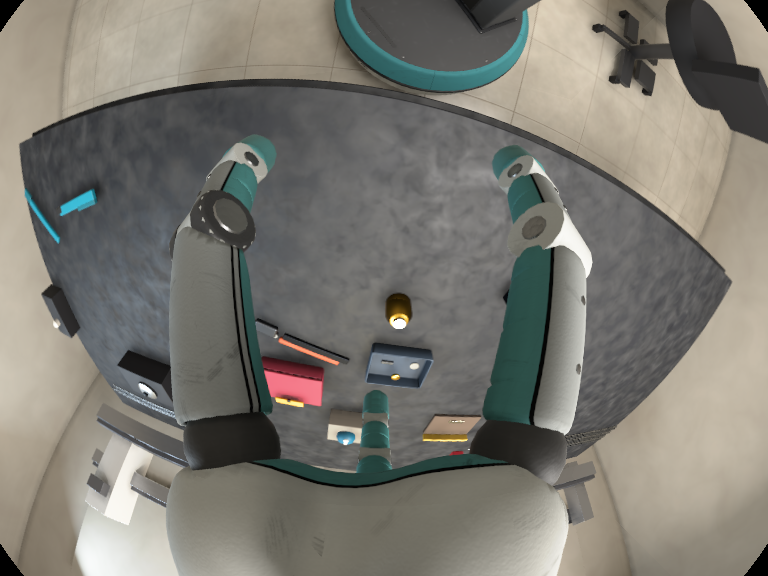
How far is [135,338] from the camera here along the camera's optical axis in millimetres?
509

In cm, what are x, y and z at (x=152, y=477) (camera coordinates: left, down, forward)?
(142.5, 116.6, 99.4)

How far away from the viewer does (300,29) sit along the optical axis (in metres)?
0.67

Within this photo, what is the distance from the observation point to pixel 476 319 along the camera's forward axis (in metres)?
0.45

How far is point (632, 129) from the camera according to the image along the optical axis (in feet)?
2.59

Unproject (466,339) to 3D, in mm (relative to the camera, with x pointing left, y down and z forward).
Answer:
(-148, 92, 478)

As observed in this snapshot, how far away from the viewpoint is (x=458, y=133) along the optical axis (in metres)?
0.29

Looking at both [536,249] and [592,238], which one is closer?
[536,249]

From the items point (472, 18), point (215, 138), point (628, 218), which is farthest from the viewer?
point (472, 18)

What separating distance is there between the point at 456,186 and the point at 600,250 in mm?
287

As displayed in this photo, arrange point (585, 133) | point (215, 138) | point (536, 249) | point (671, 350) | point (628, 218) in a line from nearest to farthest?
point (536, 249) < point (215, 138) < point (628, 218) < point (671, 350) < point (585, 133)

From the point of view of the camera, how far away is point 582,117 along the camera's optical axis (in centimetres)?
81.2

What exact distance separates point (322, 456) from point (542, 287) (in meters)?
0.98

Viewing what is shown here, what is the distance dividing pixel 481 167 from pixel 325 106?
20.4 centimetres

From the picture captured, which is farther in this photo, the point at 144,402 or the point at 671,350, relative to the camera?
the point at 144,402

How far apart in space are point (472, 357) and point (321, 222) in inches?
14.49

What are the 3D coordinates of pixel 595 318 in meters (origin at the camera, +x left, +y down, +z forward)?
(-0.437, 0.063, 0.456)

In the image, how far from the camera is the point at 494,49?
53.7cm

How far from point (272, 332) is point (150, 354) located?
0.44 meters

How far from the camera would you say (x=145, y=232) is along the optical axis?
0.35 m

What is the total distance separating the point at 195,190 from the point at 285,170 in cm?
14.9

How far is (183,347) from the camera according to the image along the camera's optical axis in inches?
1.55

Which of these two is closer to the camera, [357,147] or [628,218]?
[357,147]
